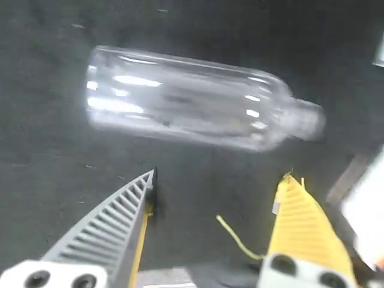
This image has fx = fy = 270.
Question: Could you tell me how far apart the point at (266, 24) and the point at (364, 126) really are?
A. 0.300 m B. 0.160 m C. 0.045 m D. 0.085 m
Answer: D

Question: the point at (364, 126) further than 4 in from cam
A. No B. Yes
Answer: B

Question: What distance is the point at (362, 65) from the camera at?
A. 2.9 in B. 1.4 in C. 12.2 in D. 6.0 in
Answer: D

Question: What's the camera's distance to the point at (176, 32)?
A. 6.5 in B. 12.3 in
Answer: A

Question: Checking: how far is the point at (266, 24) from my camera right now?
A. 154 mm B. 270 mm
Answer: A

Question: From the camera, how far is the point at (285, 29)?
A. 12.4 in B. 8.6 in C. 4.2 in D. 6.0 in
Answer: D

